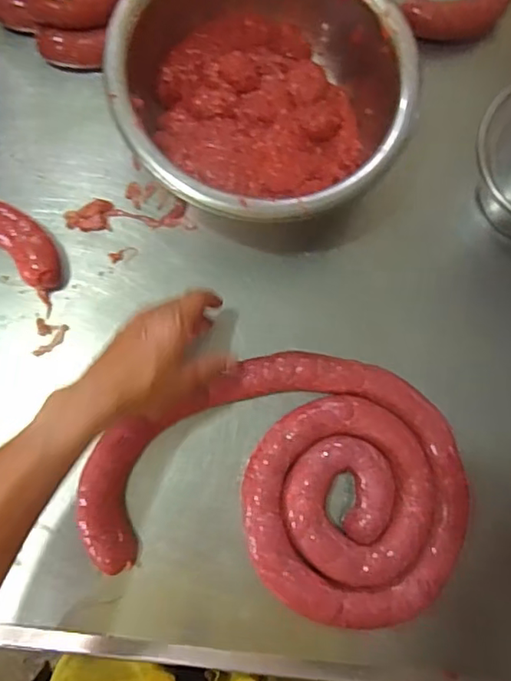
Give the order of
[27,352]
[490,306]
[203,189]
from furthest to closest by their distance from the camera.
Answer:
[490,306] → [27,352] → [203,189]

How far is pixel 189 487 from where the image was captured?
0.57m

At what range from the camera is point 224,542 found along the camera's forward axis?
58.9 cm

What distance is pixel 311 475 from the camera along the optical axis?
538 mm

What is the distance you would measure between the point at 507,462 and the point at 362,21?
1.631 ft

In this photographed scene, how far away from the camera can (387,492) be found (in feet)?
1.79

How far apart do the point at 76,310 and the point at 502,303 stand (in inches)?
18.38

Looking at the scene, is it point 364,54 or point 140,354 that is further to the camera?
point 364,54

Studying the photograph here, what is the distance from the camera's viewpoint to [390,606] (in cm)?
52.8

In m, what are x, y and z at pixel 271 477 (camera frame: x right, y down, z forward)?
(0.015, 0.130, 0.540)

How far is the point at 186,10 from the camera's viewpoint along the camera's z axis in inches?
24.02

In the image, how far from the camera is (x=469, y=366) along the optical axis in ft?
2.23

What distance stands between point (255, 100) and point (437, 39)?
24.2 cm

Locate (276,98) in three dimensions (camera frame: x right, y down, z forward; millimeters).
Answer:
(21, -249, 586)

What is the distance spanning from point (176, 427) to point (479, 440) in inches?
14.14

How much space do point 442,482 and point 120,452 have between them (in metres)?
0.31

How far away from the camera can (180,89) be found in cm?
59.5

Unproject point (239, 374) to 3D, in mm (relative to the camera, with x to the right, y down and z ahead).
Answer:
(-16, 33, 551)

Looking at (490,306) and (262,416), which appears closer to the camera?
(262,416)

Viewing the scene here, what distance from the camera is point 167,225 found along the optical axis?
23.73 inches

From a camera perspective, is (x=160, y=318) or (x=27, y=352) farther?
(x=27, y=352)

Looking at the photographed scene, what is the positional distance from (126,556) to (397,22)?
0.57 meters

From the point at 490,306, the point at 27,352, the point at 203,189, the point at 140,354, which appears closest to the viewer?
the point at 140,354
